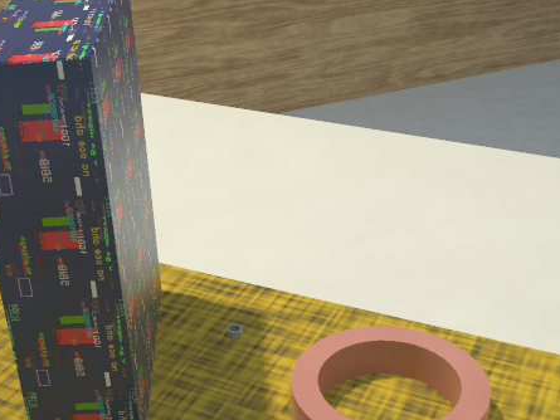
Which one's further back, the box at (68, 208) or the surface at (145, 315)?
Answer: surface at (145, 315)
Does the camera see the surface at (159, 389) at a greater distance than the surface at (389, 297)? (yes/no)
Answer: no
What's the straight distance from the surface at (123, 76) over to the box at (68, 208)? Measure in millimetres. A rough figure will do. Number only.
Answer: 104
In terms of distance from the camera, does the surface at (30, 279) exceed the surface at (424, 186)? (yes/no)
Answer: no
